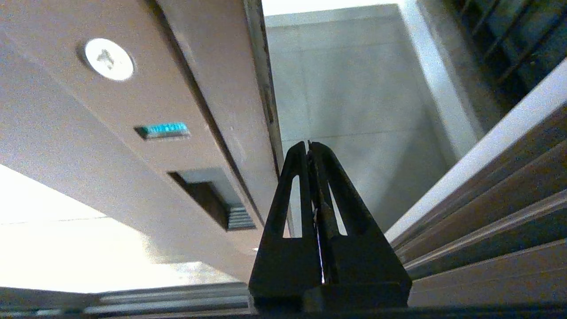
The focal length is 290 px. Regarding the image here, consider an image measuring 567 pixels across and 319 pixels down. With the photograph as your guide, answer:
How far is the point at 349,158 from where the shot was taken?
5.133 ft

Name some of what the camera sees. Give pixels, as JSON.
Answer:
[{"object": "slot handle", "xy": [208, 199]}]

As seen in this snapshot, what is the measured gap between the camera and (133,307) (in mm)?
1095

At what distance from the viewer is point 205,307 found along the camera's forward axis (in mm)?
1068
